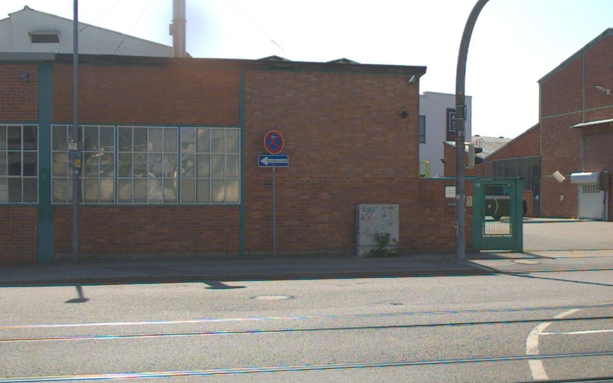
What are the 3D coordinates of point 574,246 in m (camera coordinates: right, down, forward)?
(8.42, 1.64, 25.37)

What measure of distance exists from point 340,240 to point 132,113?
6.47 metres

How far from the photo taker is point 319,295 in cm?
1407

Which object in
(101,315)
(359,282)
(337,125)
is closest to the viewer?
(101,315)

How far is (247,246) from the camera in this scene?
22196mm

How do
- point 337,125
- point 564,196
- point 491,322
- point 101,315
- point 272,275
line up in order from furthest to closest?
point 564,196 → point 337,125 → point 272,275 → point 101,315 → point 491,322

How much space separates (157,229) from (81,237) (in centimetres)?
194

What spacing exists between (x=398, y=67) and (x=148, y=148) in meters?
7.15

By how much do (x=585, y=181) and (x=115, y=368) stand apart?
3602 centimetres

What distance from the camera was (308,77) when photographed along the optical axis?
22490 mm

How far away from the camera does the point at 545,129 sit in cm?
4438

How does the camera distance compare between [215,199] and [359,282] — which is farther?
[215,199]

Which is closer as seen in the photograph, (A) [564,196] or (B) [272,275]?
(B) [272,275]

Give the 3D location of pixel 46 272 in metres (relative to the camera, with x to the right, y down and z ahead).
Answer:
(-6.26, 1.86, 19.90)

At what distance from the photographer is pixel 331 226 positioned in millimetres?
22617

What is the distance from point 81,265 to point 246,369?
14238 mm

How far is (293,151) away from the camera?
2237 centimetres

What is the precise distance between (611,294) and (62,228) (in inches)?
548

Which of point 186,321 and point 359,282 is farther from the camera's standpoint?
point 359,282

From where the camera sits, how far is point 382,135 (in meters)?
22.9

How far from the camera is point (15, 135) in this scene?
71.9 feet

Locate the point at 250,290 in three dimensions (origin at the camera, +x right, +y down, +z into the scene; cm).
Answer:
(-106, 177, 1548)

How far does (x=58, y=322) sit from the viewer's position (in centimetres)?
1085
